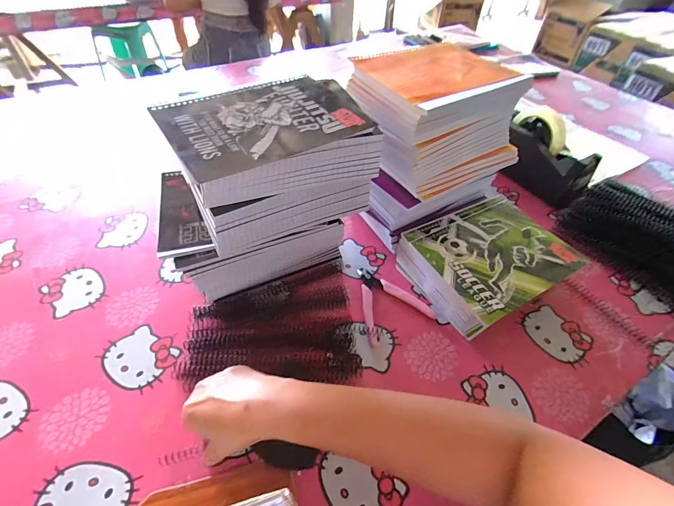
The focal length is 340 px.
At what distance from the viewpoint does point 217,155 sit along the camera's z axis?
31.4cm

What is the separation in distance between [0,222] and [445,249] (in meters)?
0.710

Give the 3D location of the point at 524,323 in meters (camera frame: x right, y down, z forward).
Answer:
(0.260, 0.098, 0.476)

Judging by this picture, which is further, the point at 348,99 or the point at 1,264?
the point at 1,264

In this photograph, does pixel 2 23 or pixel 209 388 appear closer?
pixel 209 388

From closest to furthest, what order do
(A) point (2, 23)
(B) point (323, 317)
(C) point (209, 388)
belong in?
(C) point (209, 388) → (B) point (323, 317) → (A) point (2, 23)

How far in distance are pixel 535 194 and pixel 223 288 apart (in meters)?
0.587

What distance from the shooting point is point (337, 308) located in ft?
1.547

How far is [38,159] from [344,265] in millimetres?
706

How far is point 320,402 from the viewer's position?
29.7 centimetres

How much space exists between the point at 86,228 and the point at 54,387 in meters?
0.272

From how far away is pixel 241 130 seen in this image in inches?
13.59

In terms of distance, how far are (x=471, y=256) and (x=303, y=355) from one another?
0.259 m

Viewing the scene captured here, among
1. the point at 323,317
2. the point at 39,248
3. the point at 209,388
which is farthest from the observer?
the point at 39,248

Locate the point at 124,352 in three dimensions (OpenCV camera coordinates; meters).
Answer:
(-0.264, 0.123, 0.425)

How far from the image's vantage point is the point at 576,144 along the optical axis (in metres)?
0.827

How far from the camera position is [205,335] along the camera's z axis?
0.432 meters

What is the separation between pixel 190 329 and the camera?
433 mm

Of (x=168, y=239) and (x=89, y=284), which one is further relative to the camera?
(x=89, y=284)

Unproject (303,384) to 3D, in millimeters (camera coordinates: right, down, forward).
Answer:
(-30, 118, 307)

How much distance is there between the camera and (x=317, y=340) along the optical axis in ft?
1.446

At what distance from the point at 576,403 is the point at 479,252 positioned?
20.8cm

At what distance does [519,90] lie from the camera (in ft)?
1.498
